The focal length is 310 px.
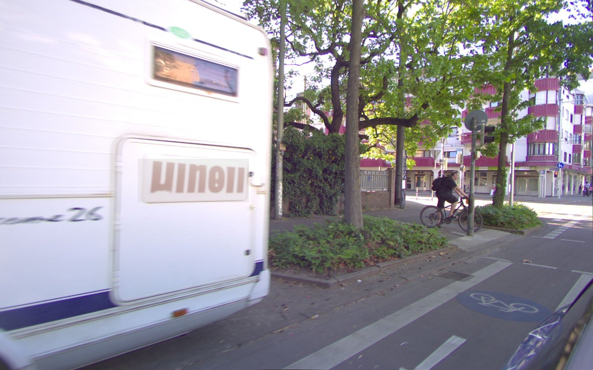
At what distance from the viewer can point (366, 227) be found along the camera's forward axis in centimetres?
622

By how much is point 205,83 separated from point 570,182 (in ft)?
184

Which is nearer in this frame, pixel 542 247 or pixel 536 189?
pixel 542 247

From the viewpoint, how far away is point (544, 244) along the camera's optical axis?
7.63 metres

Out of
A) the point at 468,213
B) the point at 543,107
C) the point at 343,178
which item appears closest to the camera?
the point at 468,213

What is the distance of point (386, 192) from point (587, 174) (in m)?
59.0

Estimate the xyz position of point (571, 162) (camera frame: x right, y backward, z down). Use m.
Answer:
(33.87, -37.20, -2.26)

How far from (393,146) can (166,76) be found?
18.8 metres

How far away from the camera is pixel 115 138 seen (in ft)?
6.60

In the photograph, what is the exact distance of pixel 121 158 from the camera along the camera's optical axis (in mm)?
2030

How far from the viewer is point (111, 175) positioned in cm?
201

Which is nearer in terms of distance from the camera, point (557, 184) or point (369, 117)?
point (369, 117)

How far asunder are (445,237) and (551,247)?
2275 mm

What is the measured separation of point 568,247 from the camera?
23.9 feet

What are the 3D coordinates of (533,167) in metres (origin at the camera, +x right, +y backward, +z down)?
(27.41, -34.85, -1.54)

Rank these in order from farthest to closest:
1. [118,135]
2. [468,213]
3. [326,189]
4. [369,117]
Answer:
[369,117]
[326,189]
[468,213]
[118,135]

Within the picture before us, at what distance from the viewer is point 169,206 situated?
223 cm

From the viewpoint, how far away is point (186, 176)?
2.34 m

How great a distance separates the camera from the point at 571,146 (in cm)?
4204

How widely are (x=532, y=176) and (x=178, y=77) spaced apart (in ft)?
154

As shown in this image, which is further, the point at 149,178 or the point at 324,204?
the point at 324,204

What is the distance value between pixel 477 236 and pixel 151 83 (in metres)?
8.95

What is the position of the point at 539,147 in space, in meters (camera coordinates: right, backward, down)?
(27.67, -34.34, -3.66)
